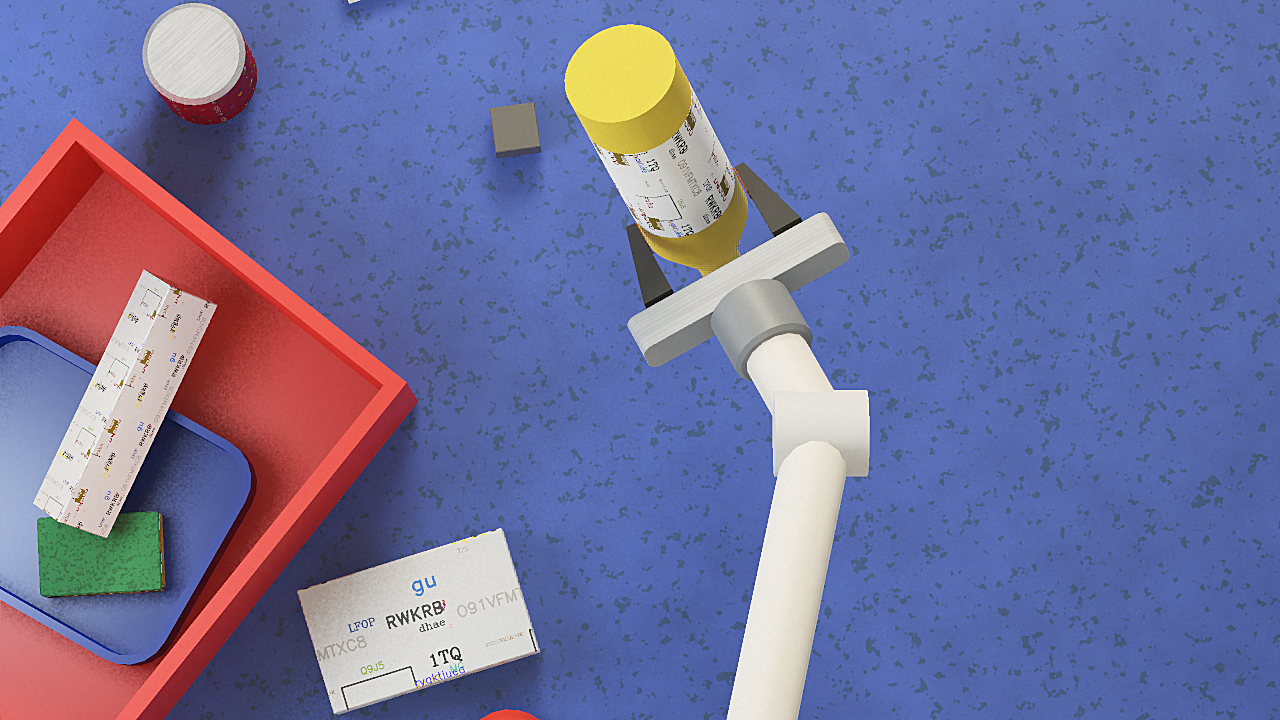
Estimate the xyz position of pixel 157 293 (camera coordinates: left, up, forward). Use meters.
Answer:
(0.344, 0.047, 3.156)

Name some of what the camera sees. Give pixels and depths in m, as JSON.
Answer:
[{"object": "can", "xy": [200, 63], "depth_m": 3.170}]

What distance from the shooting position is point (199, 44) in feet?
10.406

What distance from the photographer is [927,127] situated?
3.279 metres

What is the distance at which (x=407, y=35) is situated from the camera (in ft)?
10.773

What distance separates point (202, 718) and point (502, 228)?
422 mm

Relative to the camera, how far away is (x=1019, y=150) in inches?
129.02

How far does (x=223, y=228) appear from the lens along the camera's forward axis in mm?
3271

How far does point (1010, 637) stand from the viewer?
10.648ft

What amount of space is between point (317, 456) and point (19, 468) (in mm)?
219

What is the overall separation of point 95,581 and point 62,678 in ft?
0.267

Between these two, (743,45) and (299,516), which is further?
(743,45)

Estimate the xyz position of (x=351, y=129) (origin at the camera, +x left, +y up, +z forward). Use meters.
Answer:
(0.214, 0.171, 3.277)

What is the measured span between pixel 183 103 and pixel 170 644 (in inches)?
15.65

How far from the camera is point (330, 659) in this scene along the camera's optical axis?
3184 mm

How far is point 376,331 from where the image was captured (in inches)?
128.51
